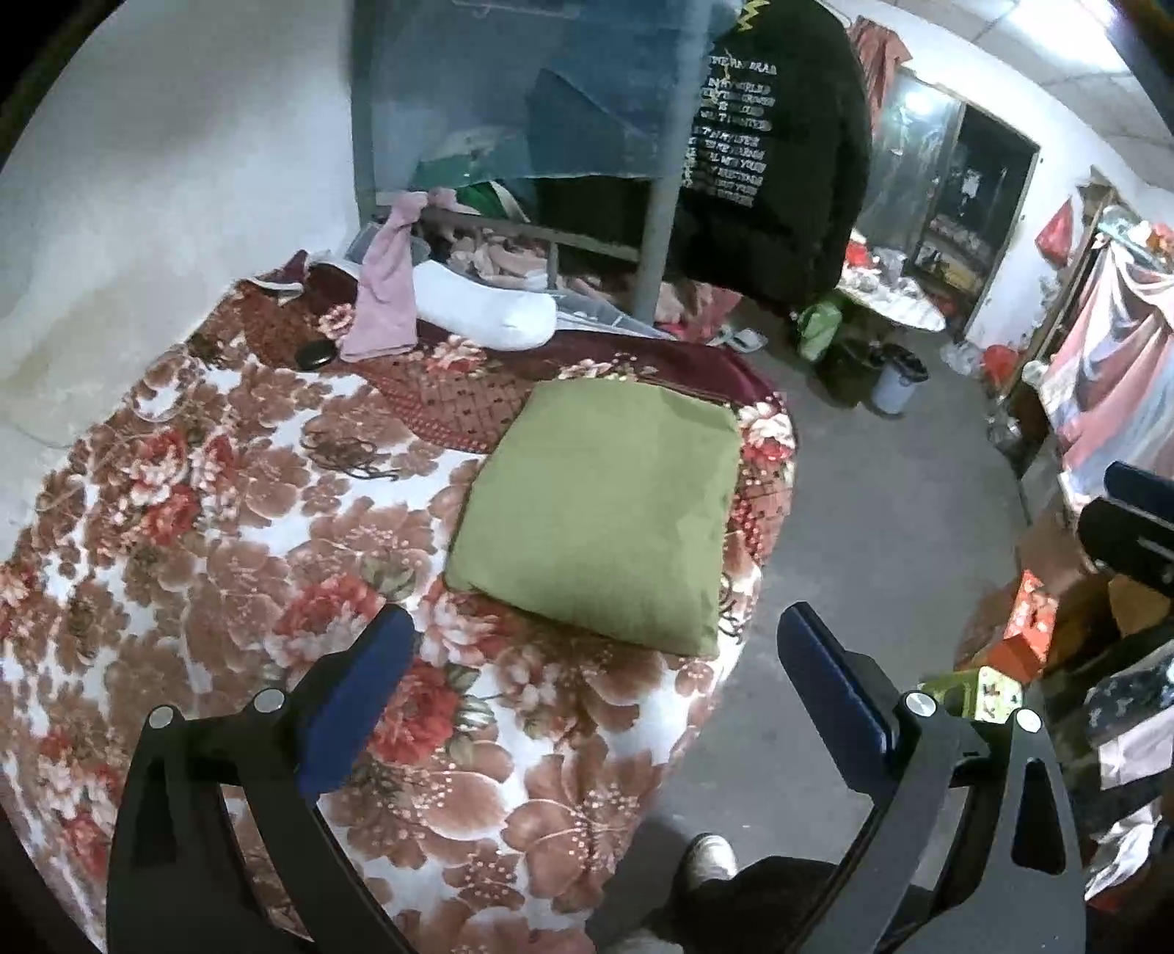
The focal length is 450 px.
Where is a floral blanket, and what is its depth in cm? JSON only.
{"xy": [221, 514], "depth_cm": 53.9}
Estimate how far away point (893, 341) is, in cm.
202.3
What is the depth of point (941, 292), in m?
3.002
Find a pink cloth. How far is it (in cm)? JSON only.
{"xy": [385, 301], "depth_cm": 85.5}
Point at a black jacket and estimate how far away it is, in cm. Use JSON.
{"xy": [770, 147], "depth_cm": 56.4}
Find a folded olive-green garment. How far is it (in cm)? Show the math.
Position in the image: (601, 514)
Edge pixels: (480, 470), (724, 536)
Size in the image = sqrt((724 - 480)^2 + (536 - 470)^2) = 253 px
Physical size ≈ 32.2 cm
Depth = focal length * physical size / size in the image = 450 * 32.2 / 253 = 57.3 cm
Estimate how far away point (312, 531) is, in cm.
55.8
